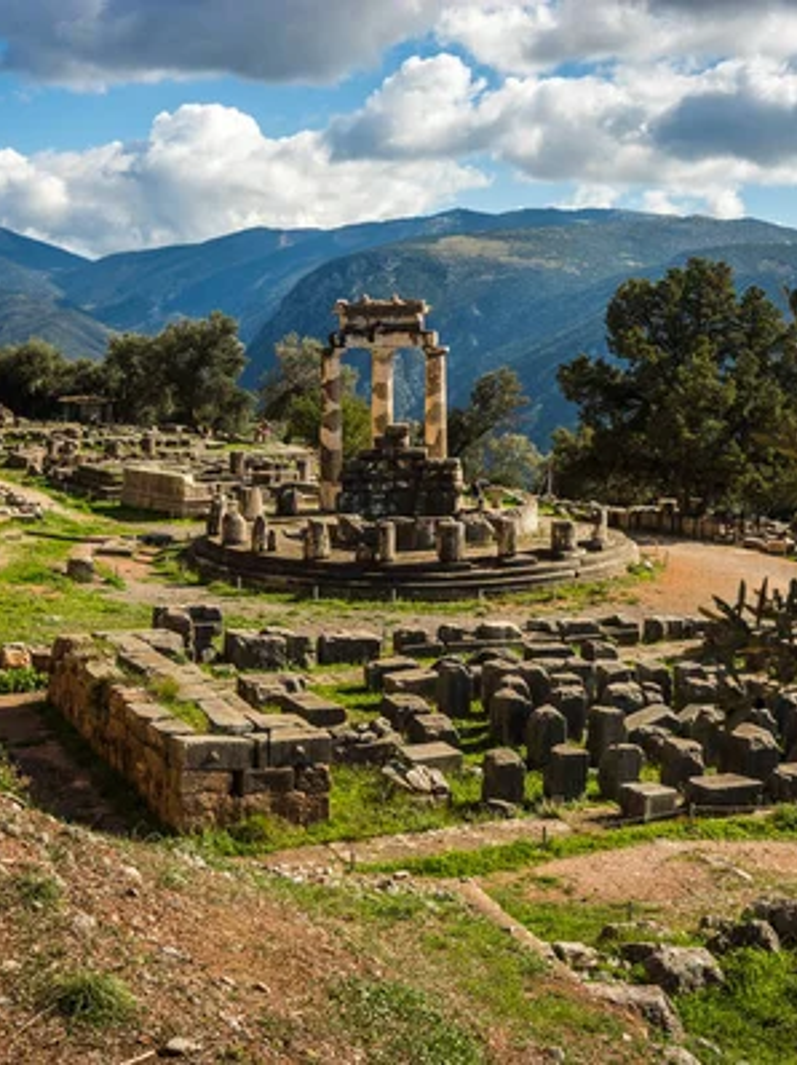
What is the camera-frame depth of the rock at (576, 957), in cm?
996.9
